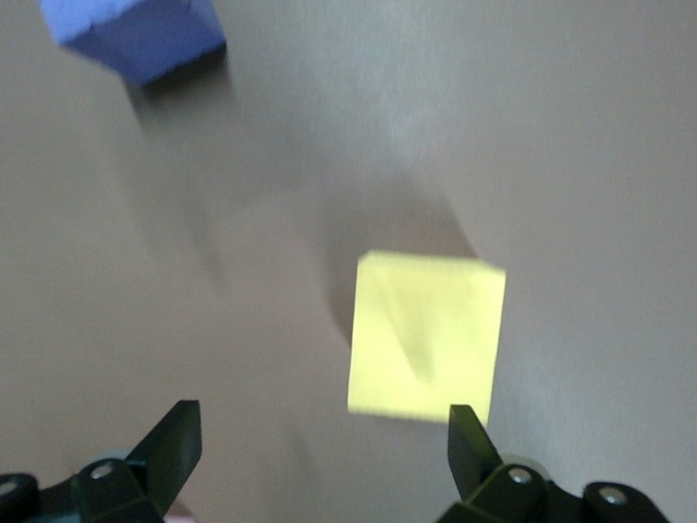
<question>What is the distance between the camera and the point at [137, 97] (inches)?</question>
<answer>9.5 inches</answer>
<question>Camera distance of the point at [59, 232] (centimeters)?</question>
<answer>25.6 centimeters</answer>
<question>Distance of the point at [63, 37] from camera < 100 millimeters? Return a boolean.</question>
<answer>false</answer>
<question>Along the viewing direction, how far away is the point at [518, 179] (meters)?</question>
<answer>0.221 meters</answer>
